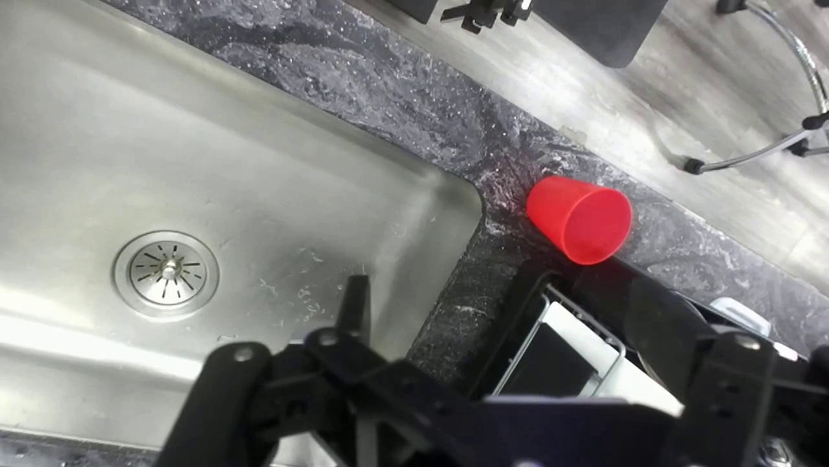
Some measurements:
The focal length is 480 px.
breadth of the red cup	10 centimeters
the drain at column 165, row 263 depth	58 centimeters
